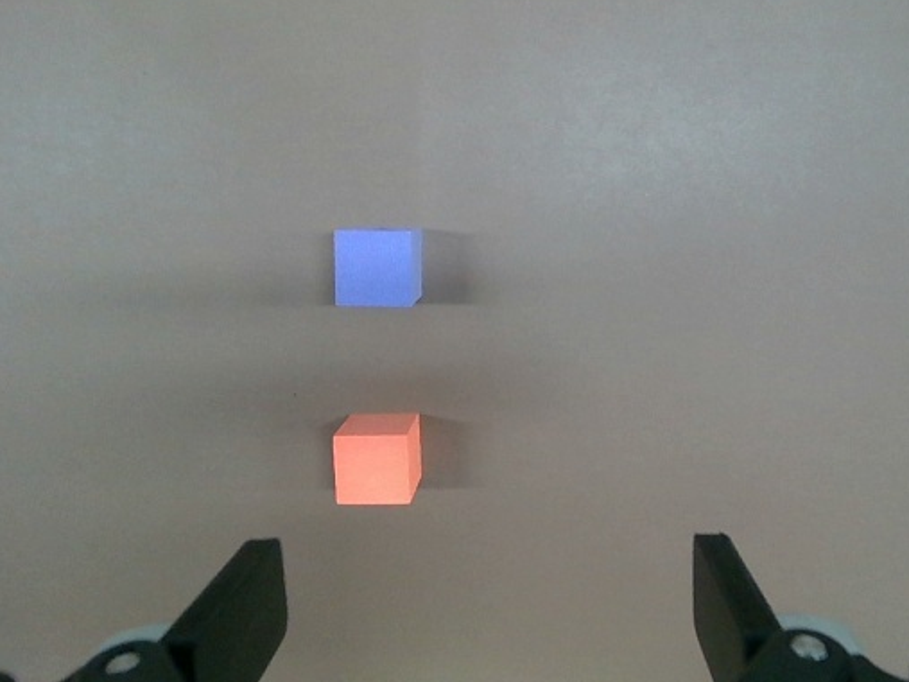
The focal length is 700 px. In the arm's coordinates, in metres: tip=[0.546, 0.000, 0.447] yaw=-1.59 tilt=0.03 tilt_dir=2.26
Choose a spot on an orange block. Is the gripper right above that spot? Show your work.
Orange block: at (375, 462)
Going straight down, the gripper lands at: (529, 294)
Error right in the image ≈ -0.127 m
Error up in the image ≈ -0.131 m
Image right, in the arm's axes = (cos(yaw), sin(yaw)) = (cos(-1.59), sin(-1.59)) = (-0.019, -1.000)
Image up, in the arm's axes = (-sin(yaw), cos(yaw)) = (1.000, -0.019)
Move = error right × image right + error up × image up = -0.127 × (-0.019, -1.000) + (-0.131) × (1.000, -0.019) = (-0.129, 0.129) m
Target = tip + move = (0.546, 0.000) + (-0.129, 0.129) = (0.417, 0.129) m
Distance to move = √((-0.129)² + 0.129²) = 0.182 m
Lined up (within 0.02 m)? 0.182 ≥ 0.02, so no
